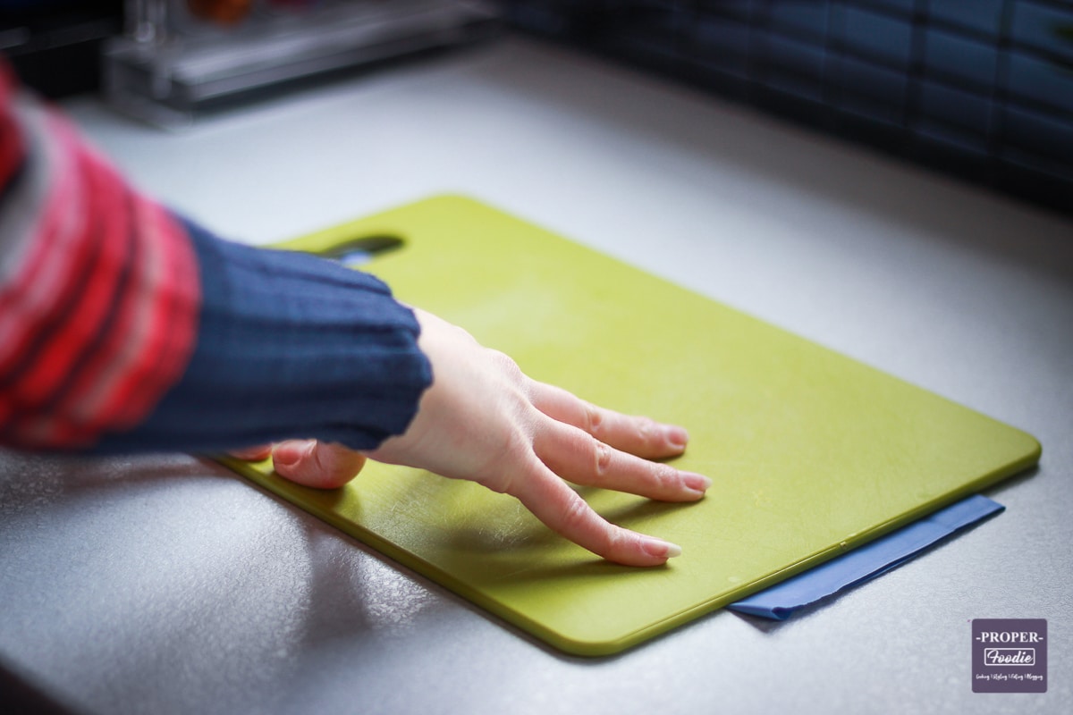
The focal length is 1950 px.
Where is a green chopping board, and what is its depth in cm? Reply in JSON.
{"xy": [680, 370], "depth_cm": 81.7}
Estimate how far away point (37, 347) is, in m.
0.55
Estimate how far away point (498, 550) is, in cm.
69.7
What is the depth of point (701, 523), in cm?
71.6
